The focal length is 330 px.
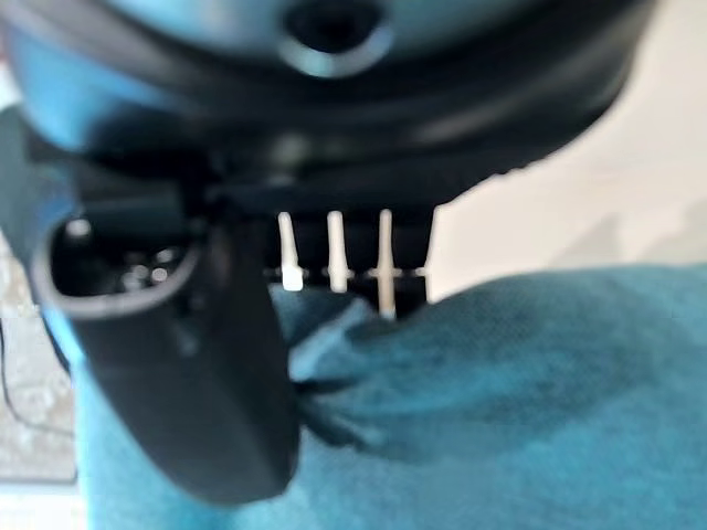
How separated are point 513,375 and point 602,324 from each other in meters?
0.032

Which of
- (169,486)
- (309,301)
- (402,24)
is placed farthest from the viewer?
(309,301)

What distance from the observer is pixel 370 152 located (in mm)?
60

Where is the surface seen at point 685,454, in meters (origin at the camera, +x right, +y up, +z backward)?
(0.093, -0.049, -0.091)

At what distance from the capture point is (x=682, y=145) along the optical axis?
0.271 m

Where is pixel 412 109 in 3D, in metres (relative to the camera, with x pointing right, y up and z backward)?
(0.010, 0.026, -0.052)

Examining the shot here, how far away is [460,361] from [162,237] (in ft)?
0.297

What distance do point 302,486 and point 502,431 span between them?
64 mm

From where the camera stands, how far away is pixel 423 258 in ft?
0.399

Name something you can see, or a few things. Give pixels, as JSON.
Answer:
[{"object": "cushion", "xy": [497, 387]}]

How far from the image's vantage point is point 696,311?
0.098 metres

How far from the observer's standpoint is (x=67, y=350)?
7.0cm

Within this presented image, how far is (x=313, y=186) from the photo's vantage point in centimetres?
7.0

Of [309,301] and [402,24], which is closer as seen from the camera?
[402,24]

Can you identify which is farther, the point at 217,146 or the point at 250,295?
the point at 250,295

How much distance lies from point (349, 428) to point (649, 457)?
0.284ft

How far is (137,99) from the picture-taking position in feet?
0.160

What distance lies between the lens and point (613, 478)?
0.097 meters
